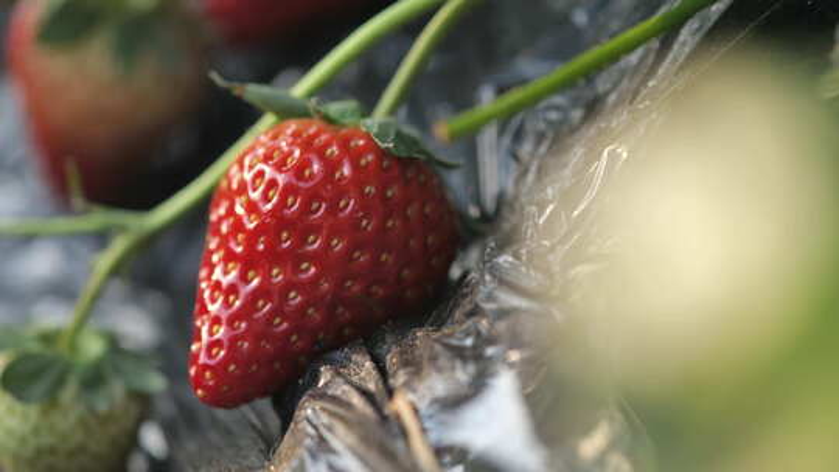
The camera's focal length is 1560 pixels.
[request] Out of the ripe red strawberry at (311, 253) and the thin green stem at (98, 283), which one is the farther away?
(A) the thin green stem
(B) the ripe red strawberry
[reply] (A) the thin green stem
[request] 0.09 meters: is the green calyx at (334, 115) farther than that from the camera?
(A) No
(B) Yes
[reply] (B) Yes
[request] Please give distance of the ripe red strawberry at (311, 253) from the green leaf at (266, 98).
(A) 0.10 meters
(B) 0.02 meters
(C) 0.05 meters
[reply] (B) 0.02 meters
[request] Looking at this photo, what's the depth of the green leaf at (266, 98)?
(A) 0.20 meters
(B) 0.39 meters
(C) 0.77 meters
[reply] (A) 0.20 meters
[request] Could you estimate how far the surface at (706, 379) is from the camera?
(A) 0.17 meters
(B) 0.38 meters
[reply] (A) 0.17 meters
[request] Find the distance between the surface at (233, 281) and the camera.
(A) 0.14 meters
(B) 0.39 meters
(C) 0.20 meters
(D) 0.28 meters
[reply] (C) 0.20 meters
